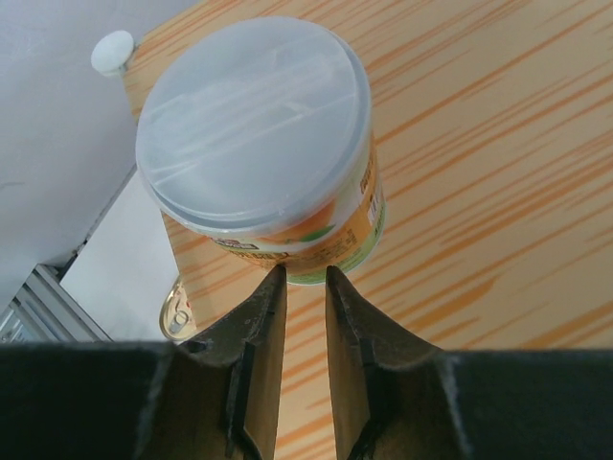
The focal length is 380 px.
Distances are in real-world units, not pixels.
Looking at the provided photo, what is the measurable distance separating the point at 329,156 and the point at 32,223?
0.708 metres

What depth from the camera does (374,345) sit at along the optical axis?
0.245 feet

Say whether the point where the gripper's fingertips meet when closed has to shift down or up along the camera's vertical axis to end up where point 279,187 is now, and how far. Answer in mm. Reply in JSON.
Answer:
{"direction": "up", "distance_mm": 28}

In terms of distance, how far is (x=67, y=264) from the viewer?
693 mm

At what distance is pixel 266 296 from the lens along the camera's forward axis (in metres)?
0.108

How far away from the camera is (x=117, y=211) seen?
64.4 cm

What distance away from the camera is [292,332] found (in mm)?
172

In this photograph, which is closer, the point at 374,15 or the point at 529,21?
the point at 529,21

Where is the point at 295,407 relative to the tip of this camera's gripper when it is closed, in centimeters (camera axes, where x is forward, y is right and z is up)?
(1.2, -0.4, -6.0)

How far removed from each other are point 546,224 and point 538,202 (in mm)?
10

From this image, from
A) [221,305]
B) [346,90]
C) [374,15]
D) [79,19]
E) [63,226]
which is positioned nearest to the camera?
[346,90]

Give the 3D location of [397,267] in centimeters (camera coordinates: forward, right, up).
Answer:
(16.8, 3.9, -1.7)

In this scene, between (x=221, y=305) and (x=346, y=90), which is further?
(x=221, y=305)

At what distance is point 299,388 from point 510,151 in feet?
0.471

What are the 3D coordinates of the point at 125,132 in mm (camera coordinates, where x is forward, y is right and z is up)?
(680, -336, 178)

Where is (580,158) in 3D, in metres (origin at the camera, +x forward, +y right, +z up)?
(0.161, 0.118, 0.031)

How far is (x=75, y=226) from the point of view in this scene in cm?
69.2

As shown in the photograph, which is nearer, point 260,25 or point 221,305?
point 260,25

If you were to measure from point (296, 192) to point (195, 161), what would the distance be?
31 mm

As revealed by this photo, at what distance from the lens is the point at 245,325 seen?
88 mm

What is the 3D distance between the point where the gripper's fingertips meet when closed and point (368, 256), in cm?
3.4

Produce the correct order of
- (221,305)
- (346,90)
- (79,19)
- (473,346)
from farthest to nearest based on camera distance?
1. (79,19)
2. (221,305)
3. (473,346)
4. (346,90)

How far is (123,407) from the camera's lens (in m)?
0.031

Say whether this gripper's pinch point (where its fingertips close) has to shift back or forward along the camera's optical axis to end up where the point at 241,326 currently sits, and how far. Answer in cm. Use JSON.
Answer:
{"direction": "back", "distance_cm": 6.2}

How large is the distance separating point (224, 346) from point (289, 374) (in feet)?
0.333

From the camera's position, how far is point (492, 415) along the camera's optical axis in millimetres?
31

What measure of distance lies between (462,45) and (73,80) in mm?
592
